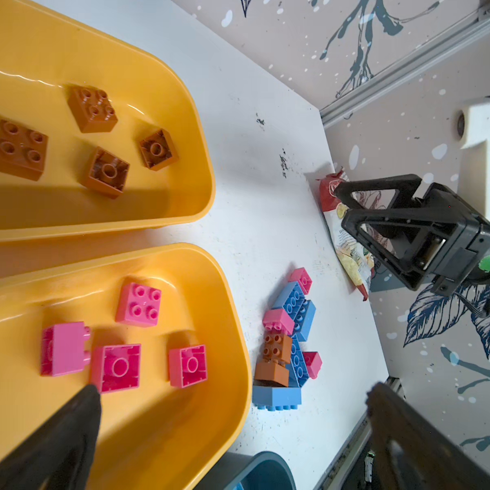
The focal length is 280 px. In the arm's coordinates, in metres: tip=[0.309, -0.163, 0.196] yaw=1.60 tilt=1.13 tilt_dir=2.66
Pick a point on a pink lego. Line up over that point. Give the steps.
Pink lego: at (64, 354)
Going straight down, the gripper lands at: (64, 386)
Error right in the image ≈ -0.013 m
Error up in the image ≈ 0.018 m
Image right, in the arm's axes = (cos(yaw), sin(yaw)) = (cos(1.60), sin(1.60)) = (-0.029, 1.000)
Image up, in the arm's axes = (-sin(yaw), cos(yaw)) = (-1.000, -0.029)
Move = error right * image right + error up * image up = -0.013 * (-0.029, 1.000) + 0.018 * (-1.000, -0.029) = (-0.018, -0.014) m
Target = tip + move = (0.309, -0.163) + (-0.018, -0.014) = (0.291, -0.177) m
Distance to move = sqrt((-0.018)^2 + (-0.014)^2) = 0.023 m
Lined up to begin with (within 0.02 m)? 0.023 >= 0.02, so no
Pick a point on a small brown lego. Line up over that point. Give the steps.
Small brown lego: at (21, 143)
Going straight down, the gripper lands at: (64, 386)
Error right in the image ≈ -0.073 m
Error up in the image ≈ 0.157 m
Image right, in the arm's axes = (cos(yaw), sin(yaw)) = (cos(1.60), sin(1.60)) = (-0.029, 1.000)
Image up, in the arm's axes = (-sin(yaw), cos(yaw)) = (-1.000, -0.029)
Move = error right * image right + error up * image up = -0.073 * (-0.029, 1.000) + 0.157 * (-1.000, -0.029) = (-0.155, -0.078) m
Target = tip + move = (0.309, -0.163) + (-0.155, -0.078) = (0.154, -0.241) m
Distance to move = sqrt((-0.155)^2 + (-0.078)^2) = 0.174 m
Lined up to begin with (within 0.02 m)? 0.174 >= 0.02, so no
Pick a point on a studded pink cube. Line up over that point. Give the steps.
Studded pink cube: at (141, 298)
Going straight down, the gripper lands at: (64, 386)
Error right in the image ≈ 0.042 m
Error up in the image ≈ 0.066 m
Image right, in the arm's axes = (cos(yaw), sin(yaw)) = (cos(1.60), sin(1.60)) = (-0.029, 1.000)
Image up, in the arm's axes = (-sin(yaw), cos(yaw)) = (-1.000, -0.029)
Move = error right * image right + error up * image up = 0.042 * (-0.029, 1.000) + 0.066 * (-1.000, -0.029) = (-0.067, 0.040) m
Target = tip + move = (0.309, -0.163) + (-0.067, 0.040) = (0.242, -0.123) m
Distance to move = sqrt((-0.067)^2 + 0.040^2) = 0.078 m
Lined up to begin with (within 0.02 m)? 0.078 >= 0.02, so no
